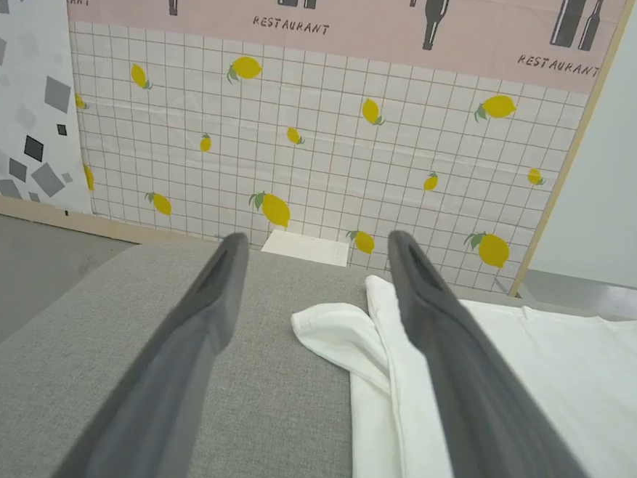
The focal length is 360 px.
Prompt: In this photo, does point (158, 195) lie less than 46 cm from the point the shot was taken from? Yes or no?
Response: No

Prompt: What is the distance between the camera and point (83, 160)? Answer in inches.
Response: 38.2 in

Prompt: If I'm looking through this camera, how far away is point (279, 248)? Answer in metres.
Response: 0.912 m

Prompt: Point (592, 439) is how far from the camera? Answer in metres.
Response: 0.284 m

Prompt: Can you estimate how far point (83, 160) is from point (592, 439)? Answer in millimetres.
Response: 1177 mm

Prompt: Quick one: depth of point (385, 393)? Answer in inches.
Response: 11.7 in

